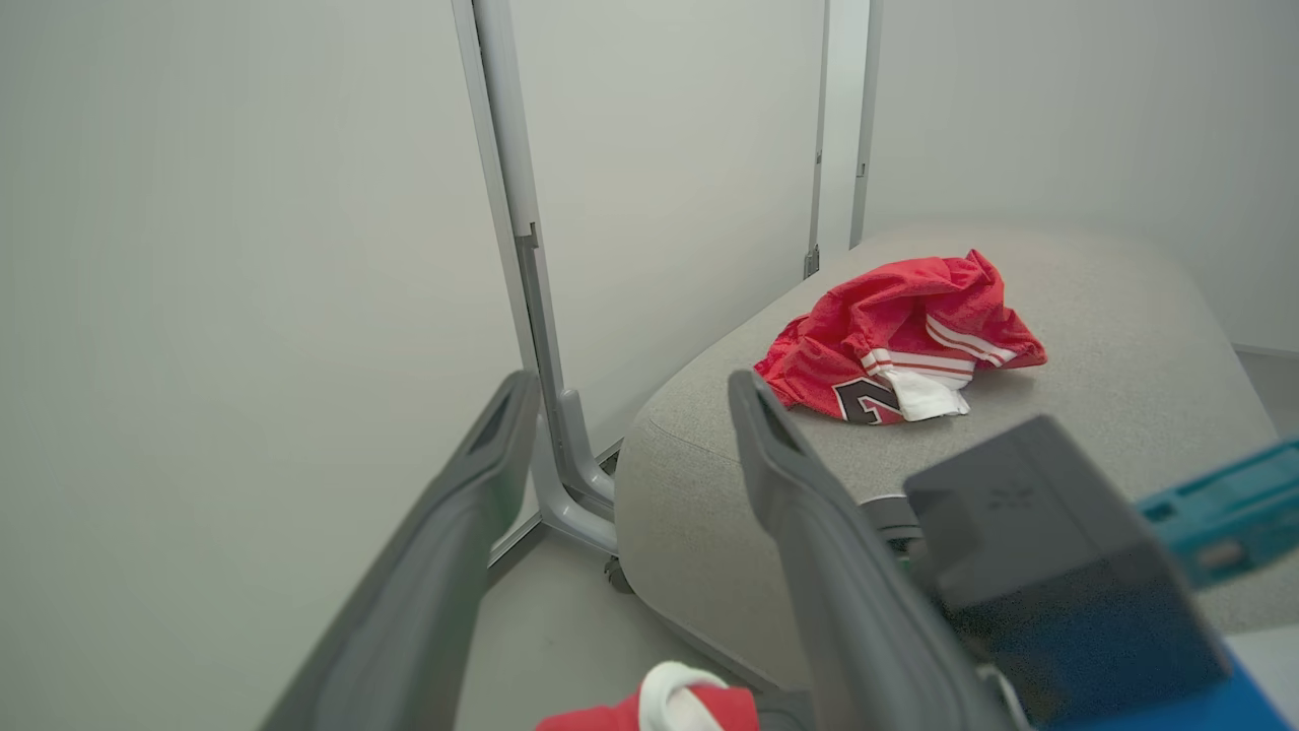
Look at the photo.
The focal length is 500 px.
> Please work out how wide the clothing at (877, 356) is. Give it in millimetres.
The clothing at (877, 356) is approximately 127 millimetres in width.
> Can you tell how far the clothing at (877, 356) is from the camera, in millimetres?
From the viewpoint of this photo, the clothing at (877, 356) is 396 millimetres away.
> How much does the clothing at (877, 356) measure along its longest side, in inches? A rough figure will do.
The estimate for the length of the clothing at (877, 356) is 7 inches.
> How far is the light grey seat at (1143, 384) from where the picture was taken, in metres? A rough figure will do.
Along the camera's viewing axis, the light grey seat at (1143, 384) is 0.42 metres out.
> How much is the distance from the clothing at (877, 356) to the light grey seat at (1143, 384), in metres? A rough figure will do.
Measured in 3D, the distance from the clothing at (877, 356) to the light grey seat at (1143, 384) is 0.25 metres.
